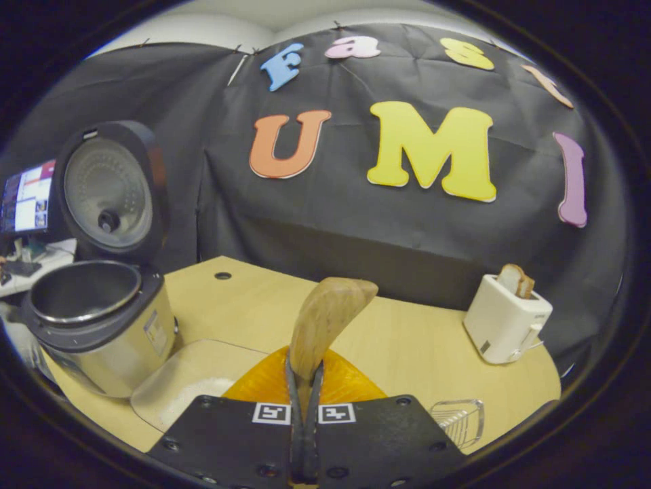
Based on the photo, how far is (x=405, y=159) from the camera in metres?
0.56

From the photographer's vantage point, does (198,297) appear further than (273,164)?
No

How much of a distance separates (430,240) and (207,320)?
0.58 metres

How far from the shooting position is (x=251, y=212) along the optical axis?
32.34 inches

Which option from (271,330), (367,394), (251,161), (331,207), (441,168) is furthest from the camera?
(251,161)

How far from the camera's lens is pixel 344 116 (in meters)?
0.63

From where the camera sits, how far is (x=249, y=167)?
821mm

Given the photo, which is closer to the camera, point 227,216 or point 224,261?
point 224,261

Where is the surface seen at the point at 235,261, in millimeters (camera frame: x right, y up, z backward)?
(-323, -66, -765)

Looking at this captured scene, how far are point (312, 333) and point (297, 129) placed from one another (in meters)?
0.81

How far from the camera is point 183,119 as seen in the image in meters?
0.73

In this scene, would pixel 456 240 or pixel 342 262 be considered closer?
pixel 456 240

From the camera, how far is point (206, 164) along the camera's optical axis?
89.9 cm

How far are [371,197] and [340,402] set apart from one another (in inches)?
23.82

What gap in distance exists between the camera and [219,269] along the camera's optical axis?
665 millimetres

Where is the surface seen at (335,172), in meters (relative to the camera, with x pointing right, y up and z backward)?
(0.035, 0.251, -0.662)

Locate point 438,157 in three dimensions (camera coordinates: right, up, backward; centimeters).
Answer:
(30.8, 26.8, -50.9)

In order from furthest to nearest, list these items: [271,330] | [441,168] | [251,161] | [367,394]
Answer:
1. [251,161]
2. [441,168]
3. [271,330]
4. [367,394]

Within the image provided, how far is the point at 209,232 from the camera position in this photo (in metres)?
0.96

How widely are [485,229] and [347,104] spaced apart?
60.1 cm

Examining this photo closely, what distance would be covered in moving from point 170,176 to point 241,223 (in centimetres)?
44.2

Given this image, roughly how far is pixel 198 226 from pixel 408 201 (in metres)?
0.93

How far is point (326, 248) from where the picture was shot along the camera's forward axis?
0.71m
